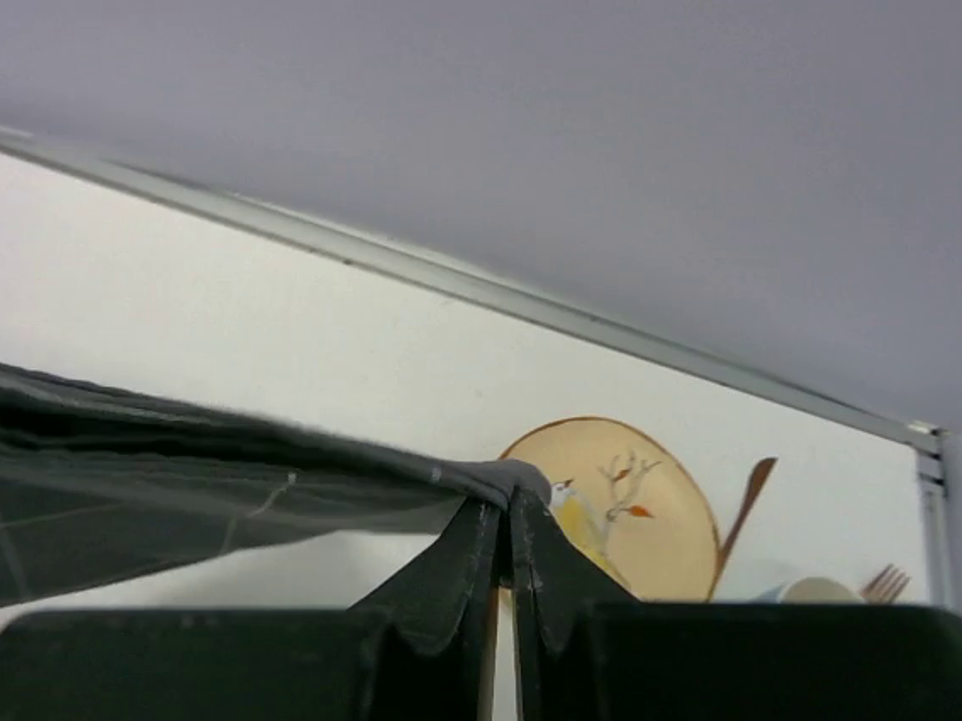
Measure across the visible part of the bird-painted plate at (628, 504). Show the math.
Physical span ≈ 19.1 cm
Edge pixels: (546, 424), (711, 589)
Span in the image = √((711 − 546)² + (589 − 424)²) = 233 px
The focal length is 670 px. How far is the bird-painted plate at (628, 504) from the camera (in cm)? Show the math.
Depth = focal length × physical span ÷ span in the image = 670 × 19.1 ÷ 233 = 54.9 cm
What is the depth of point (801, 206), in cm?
50.1
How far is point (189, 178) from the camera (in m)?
0.638
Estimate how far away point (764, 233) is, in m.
0.532
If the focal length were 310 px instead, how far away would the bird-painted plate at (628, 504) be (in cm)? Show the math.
Depth = focal length × physical span ÷ span in the image = 310 × 19.1 ÷ 233 = 25.4 cm
